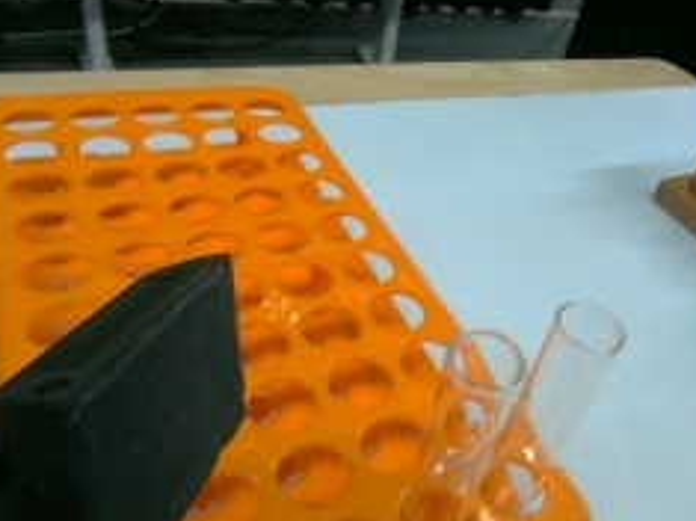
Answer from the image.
Estimate the true distance between point 137,516 and point 555,504.
0.118 meters.
Is point 670,489 less than 0.4 meters away from where the picture was taken?
Yes.
what depth is point 66,205 at
0.228 meters.
Report the depth value at point 137,516.
0.071 meters.
What is the depth value of point 223,270?
0.088 meters.
What depth would a depth sensor at the camera report for point 102,472?
0.066 meters.
Can you tell me which is farther away, point 555,504 or point 111,4?
Point 111,4.
How far would I have to move to get from point 66,205 to point 111,4 in a straight line?
1.953 meters.
